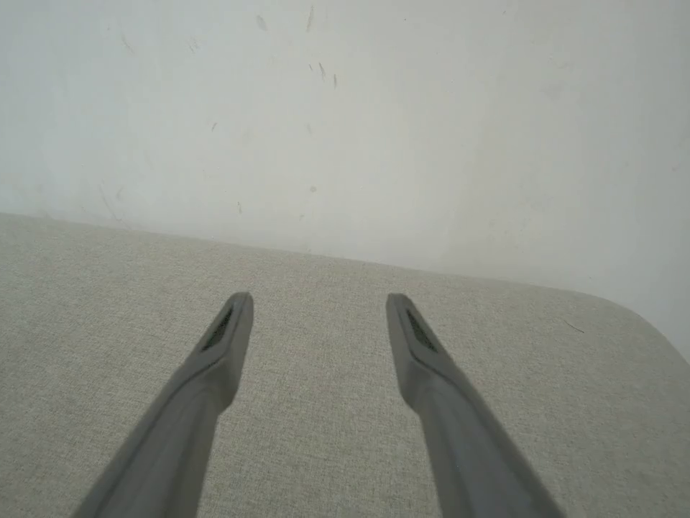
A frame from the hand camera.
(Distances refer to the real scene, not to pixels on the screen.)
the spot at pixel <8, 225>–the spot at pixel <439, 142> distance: 24.3 in
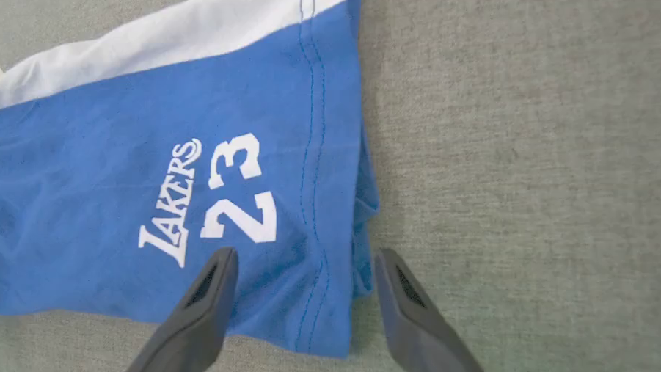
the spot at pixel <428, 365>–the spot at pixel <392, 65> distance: 4.3 in
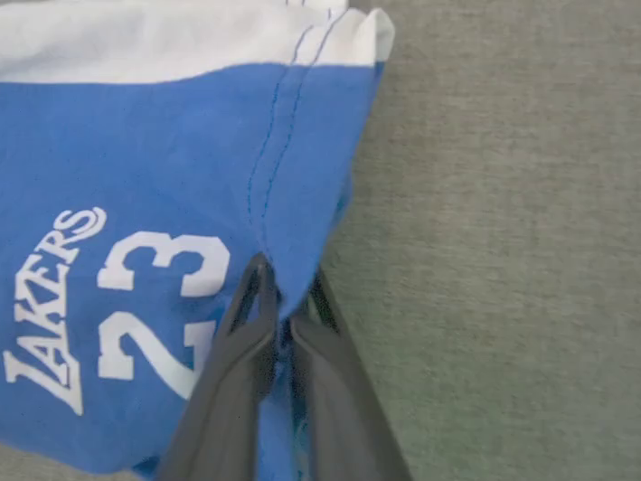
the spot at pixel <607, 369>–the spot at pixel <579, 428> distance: 0.7 in
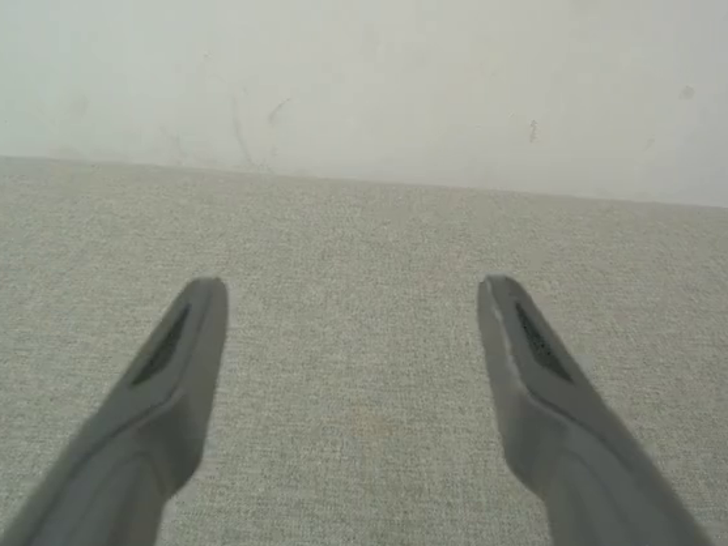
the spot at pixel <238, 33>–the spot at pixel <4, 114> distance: 9.3 in
